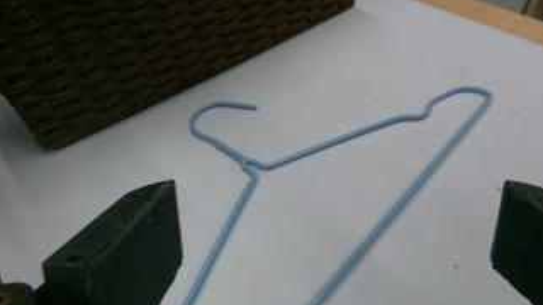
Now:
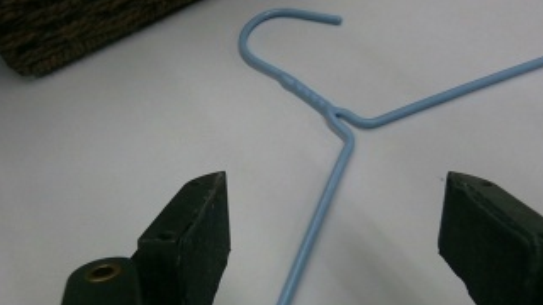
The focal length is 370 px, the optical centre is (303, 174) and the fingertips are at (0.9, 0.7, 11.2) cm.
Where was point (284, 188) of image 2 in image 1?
[210, 208]
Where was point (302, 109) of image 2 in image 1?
[227, 161]
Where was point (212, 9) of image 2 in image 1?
[174, 103]
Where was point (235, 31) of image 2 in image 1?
[187, 116]
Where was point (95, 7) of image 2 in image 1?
[98, 105]
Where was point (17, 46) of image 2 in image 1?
[46, 130]
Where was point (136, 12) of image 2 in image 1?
[123, 107]
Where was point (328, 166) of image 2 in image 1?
[239, 194]
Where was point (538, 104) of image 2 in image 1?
[372, 150]
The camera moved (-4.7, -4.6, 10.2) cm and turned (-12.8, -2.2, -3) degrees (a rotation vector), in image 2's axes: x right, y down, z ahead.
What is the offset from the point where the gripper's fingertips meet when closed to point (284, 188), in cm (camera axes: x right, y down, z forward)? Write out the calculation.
In image 1: (210, 208)
Lens distortion: small
With the camera's turn undone = (210, 208) rotated by (12.8, 2.2, 3) degrees = (225, 120)
Shift in y = 120 - 188 = -68 px
Pixels from centre = 120 - 174 = -54 px
Depth = (focal length * move down - pixels from centre * move ahead) / shift = (370 * (-4.6) - (-54) * 10.2) / (-68) = (-1702 - (-550.8)) / (-68) = -1151.2 / (-68) = 16.9 cm
Right of the camera = (x - centre x) * depth / focal length = (284 - 303) * 16.9 / 370 = -0.9 cm
Down from the camera = (y - centre y) * depth / focal length = (188 - 174) * 16.9 / 370 = 0.6 cm
Offset = (right, down, depth) - fingertips = (-0.9, 0.6, 16.9) - (0.9, 0.7, 11.2) = (-1.8, -0.1, 5.7) cm
Is that point where the fingertips would close? no
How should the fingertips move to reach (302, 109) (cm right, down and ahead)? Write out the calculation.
In image 1: (227, 161)
Lens distortion: small
With the camera's turn undone = (227, 161) rotated by (12.8, 2.2, 3) degrees = (242, 73)
Shift in x = 242 - 302 = -60 px
Pixels from centre = 242 - 303 = -61 px
Depth = (focal length * move right - pixels from centre * move ahead) / shift = (370 * (-4.7) - (-61) * 10.2) / (-60) = (-1739 - (-622.2)) / (-60) = -1116.8 / (-60) = 18.6 cm
Right of the camera = (x - centre x) * depth / focal length = (302 - 303) * 18.6 / 370 = -0.1 cm
Down from the camera = (y - centre y) * depth / focal length = (109 - 174) * 18.6 / 370 = -3.3 cm
Offset = (right, down, depth) - fingertips = (-0.1, -3.3, 18.6) - (0.9, 0.7, 11.2) = (-1.0, -4.0, 7.4) cm
Is that point where the fingertips would close? no
